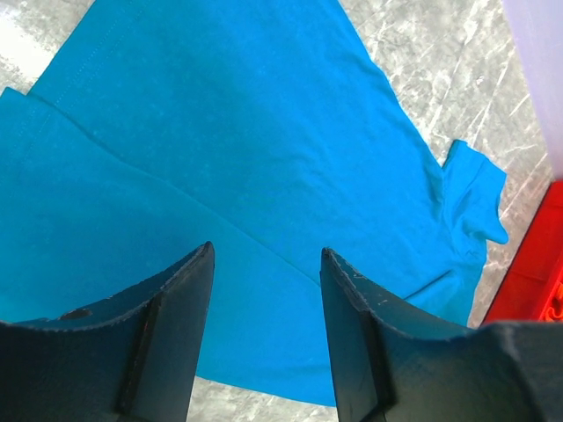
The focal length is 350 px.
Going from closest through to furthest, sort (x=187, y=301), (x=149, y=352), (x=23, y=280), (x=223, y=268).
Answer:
(x=149, y=352) → (x=187, y=301) → (x=23, y=280) → (x=223, y=268)

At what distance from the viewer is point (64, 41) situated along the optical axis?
19.3cm

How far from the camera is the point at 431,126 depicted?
0.40 metres

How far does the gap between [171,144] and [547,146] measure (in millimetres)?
660

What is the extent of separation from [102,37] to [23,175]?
92 mm

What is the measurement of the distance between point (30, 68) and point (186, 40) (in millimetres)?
92

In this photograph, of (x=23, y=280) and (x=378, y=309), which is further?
(x=23, y=280)

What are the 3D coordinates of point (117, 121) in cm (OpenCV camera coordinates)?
(-10.2, -5.8, 21.5)

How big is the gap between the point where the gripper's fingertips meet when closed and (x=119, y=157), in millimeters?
132

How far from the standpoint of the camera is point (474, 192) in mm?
481

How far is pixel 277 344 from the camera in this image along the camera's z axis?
333 millimetres

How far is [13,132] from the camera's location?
0.613 feet

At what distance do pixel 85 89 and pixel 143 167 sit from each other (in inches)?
2.22

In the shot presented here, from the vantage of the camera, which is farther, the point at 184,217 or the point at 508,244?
the point at 508,244

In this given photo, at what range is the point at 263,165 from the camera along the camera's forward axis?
0.926 ft

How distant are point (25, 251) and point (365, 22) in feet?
1.05

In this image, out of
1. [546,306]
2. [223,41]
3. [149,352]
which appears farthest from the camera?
[546,306]

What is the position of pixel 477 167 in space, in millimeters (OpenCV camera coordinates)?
(272, -63, 471)

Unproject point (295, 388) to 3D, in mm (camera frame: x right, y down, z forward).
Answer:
(16, 185, 361)

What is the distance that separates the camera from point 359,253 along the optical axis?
37.4cm

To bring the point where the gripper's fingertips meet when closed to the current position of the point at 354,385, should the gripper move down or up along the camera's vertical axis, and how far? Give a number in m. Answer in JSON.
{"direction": "down", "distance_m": 0.024}

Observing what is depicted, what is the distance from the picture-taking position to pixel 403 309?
8.2 centimetres

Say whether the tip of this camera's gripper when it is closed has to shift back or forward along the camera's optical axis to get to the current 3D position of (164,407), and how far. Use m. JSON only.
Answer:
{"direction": "back", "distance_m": 0.059}

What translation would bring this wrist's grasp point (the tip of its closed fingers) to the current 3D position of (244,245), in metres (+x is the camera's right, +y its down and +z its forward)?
(-0.024, 0.009, 0.138)

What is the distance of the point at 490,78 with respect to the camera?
45.1cm
